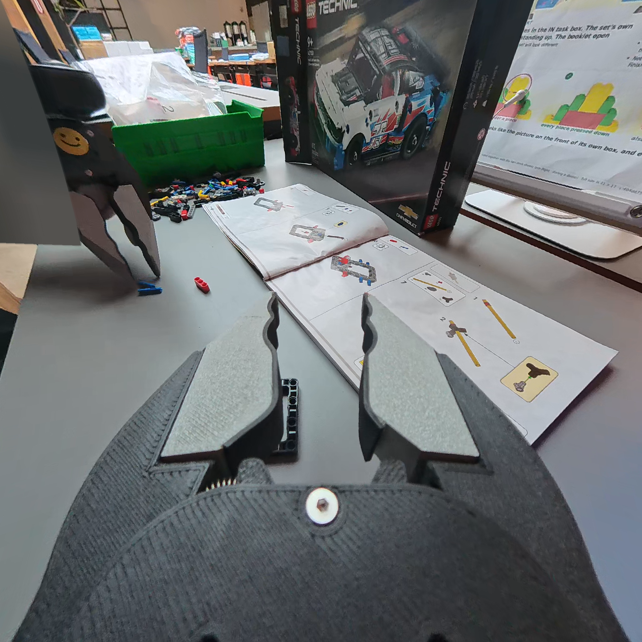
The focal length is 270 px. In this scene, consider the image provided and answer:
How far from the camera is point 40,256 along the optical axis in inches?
14.42

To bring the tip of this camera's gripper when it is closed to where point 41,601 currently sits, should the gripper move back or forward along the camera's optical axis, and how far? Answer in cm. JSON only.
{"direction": "back", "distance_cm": 11.1}

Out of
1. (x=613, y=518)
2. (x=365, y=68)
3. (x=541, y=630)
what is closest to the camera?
(x=541, y=630)

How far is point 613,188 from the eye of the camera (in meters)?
0.28

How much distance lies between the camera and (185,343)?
0.25m

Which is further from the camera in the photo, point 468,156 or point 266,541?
point 468,156

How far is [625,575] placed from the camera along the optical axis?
13.5 centimetres

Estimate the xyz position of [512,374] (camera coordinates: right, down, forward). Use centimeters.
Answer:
(15.3, 4.2, 21.4)

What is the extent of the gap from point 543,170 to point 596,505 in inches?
13.47

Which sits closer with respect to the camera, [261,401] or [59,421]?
[261,401]

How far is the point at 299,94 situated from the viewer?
54.1 centimetres

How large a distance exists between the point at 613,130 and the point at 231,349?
0.43 m

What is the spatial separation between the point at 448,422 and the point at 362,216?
1.192ft

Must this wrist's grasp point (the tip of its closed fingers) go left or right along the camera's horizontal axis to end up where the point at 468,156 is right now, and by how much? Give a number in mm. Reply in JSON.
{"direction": "right", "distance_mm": 178}

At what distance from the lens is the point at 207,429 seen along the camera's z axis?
0.221 feet

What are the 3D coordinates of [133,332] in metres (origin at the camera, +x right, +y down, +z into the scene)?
(-0.183, 0.012, 0.262)

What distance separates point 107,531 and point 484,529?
68 millimetres

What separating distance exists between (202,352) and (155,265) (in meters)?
0.28

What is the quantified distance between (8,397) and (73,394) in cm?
5.2

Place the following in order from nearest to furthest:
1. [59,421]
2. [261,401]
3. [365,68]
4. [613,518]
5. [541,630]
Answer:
[541,630], [261,401], [613,518], [59,421], [365,68]

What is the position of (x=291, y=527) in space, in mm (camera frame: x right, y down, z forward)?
(-5, 36, 47)

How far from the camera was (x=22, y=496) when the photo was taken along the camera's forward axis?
0.17m

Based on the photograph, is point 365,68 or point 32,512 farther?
point 365,68

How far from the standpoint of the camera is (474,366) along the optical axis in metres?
0.22

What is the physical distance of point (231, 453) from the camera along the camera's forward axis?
0.207 ft

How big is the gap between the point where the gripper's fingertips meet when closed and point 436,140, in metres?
0.28

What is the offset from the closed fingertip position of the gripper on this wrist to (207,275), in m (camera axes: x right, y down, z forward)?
(-0.137, -0.041, 0.174)
